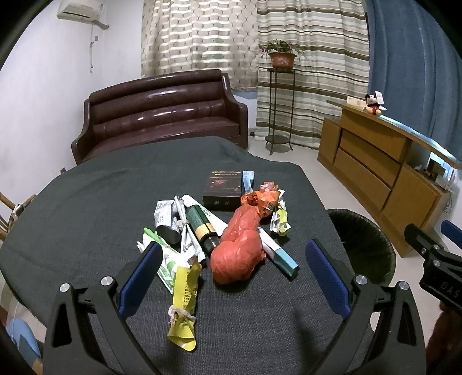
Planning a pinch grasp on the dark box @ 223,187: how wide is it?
56 mm
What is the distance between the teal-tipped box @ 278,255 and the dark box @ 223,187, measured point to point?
136 mm
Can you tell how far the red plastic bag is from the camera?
162 mm
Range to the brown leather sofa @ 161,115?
1758 mm
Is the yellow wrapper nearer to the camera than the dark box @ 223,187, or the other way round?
the yellow wrapper
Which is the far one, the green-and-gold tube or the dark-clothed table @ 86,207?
the dark-clothed table
